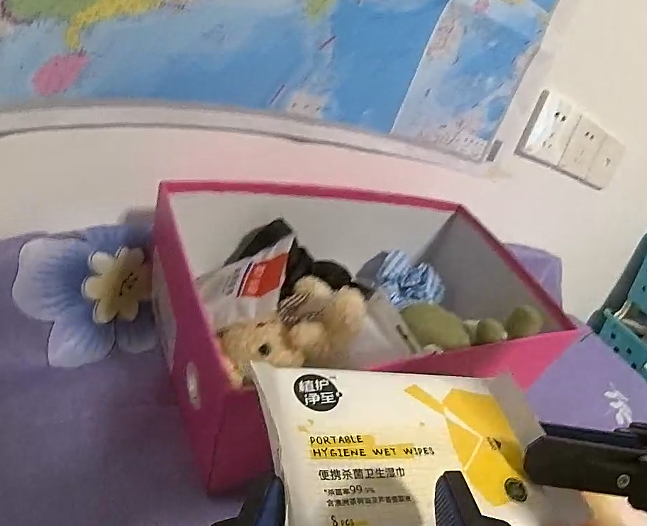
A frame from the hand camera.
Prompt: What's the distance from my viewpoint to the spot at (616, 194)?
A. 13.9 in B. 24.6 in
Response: B

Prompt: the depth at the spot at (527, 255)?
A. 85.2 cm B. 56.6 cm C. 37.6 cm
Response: B

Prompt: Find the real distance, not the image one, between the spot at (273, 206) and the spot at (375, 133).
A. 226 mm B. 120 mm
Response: B

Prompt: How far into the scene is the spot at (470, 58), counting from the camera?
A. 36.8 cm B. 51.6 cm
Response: A

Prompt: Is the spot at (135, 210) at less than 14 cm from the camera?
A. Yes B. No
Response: B

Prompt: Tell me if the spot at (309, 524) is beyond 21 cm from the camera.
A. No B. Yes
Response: A

